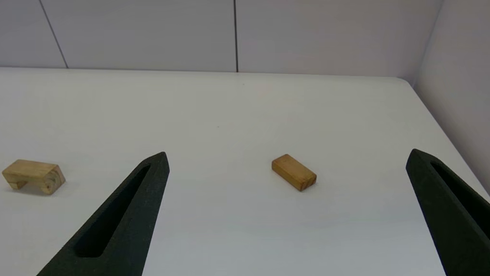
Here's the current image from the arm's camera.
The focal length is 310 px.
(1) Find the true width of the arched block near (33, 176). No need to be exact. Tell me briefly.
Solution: About 34 mm.
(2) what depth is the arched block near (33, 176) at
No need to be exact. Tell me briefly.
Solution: Roughly 411 mm from the viewpoint.
